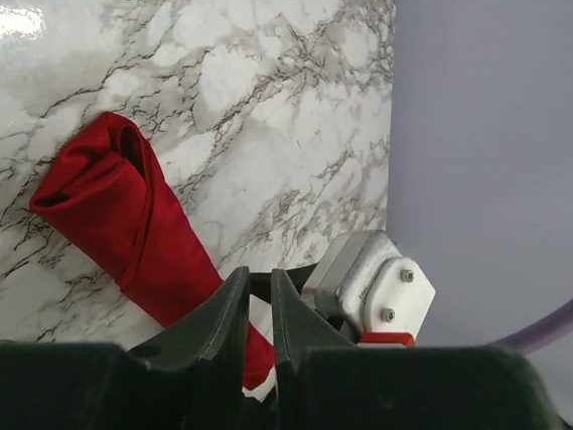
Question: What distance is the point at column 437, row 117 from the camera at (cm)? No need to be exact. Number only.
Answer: 62

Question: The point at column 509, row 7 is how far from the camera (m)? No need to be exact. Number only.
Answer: 0.53

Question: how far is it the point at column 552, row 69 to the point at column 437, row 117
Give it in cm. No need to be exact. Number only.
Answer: 15

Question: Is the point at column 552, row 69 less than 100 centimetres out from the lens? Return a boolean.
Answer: true

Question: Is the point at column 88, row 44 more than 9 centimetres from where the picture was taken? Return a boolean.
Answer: true

